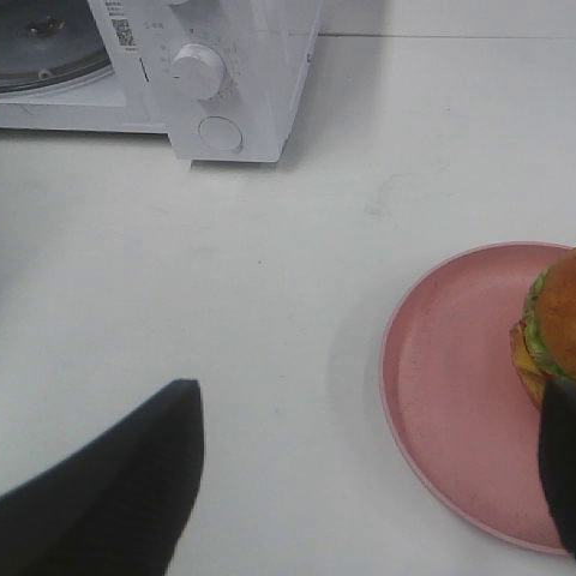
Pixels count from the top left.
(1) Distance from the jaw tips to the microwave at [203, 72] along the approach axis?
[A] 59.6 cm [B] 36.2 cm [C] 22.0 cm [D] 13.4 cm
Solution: [B] 36.2 cm
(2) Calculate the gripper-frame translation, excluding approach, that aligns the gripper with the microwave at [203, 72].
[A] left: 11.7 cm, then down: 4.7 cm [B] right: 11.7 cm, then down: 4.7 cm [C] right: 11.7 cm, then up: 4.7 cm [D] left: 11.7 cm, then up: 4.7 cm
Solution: [D] left: 11.7 cm, then up: 4.7 cm
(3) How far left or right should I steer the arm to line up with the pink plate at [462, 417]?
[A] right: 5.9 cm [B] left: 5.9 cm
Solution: [A] right: 5.9 cm
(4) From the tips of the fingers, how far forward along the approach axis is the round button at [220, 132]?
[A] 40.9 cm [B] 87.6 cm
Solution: [A] 40.9 cm
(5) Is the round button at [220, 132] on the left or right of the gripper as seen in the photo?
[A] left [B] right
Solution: [A] left
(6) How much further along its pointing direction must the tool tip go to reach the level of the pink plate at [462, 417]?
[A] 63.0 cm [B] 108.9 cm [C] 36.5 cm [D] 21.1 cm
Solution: [D] 21.1 cm
